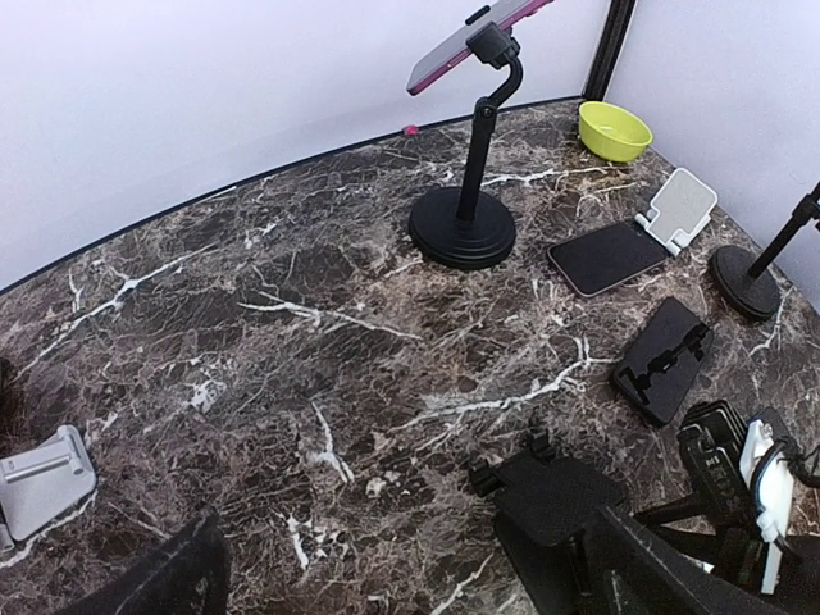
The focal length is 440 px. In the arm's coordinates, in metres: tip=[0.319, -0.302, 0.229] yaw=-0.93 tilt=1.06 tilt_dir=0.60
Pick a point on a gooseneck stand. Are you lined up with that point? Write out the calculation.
Gooseneck stand: pixel (463, 227)
Where the gripper would land if lowered vertically: (385, 575)
Gap right in the image: about 0.074 m
Gap up in the image: about 0.313 m
Image right, in the arm's axes = (cos(yaw), sin(yaw)) = (cos(-0.93), sin(-0.93)) = (0.598, -0.802)
Image up, in the arm's axes = (-sin(yaw), cos(yaw)) = (0.802, 0.598)
Move = gap right * image right + gap up * image up = 0.074 * (0.598, -0.802) + 0.313 * (0.802, 0.598) = (0.295, 0.128) m
New position = tip + move = (0.319, -0.302) + (0.295, 0.128) = (0.614, -0.174) m
Distance to move = sqrt(0.295^2 + 0.128^2) = 0.322 m
Lined up (within 0.02 m)? 0.322 >= 0.02, so no
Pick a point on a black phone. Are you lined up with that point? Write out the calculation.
Black phone: pixel (596, 262)
Where the gripper would land if lowered vertically: (385, 575)
Gap right in the image: about 0.217 m
Gap up in the image: about 0.283 m
Image right, in the arm's axes = (cos(yaw), sin(yaw)) = (cos(-0.93), sin(-0.93)) = (0.598, -0.802)
Image up, in the arm's axes = (-sin(yaw), cos(yaw)) = (0.802, 0.598)
Move = gap right * image right + gap up * image up = 0.217 * (0.598, -0.802) + 0.283 * (0.802, 0.598) = (0.357, -0.005) m
New position = tip + move = (0.319, -0.302) + (0.357, -0.005) = (0.676, -0.307) m
Distance to move = sqrt(0.357^2 + (-0.005)^2) = 0.357 m
Lined up (within 0.02 m)? 0.357 >= 0.02, so no
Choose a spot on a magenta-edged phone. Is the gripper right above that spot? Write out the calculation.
Magenta-edged phone: pixel (428, 71)
Where the gripper would land if lowered vertically: (385, 575)
Gap right in the image: about 0.022 m
Gap up in the image: about 0.308 m
Image right, in the arm's axes = (cos(yaw), sin(yaw)) = (cos(-0.93), sin(-0.93)) = (0.598, -0.802)
Image up, in the arm's axes = (-sin(yaw), cos(yaw)) = (0.802, 0.598)
Move = gap right * image right + gap up * image up = 0.022 * (0.598, -0.802) + 0.308 * (0.802, 0.598) = (0.260, 0.167) m
New position = tip + move = (0.319, -0.302) + (0.260, 0.167) = (0.579, -0.135) m
Distance to move = sqrt(0.260^2 + 0.167^2) = 0.309 m
Lined up (within 0.02 m)? 0.309 >= 0.02, so no
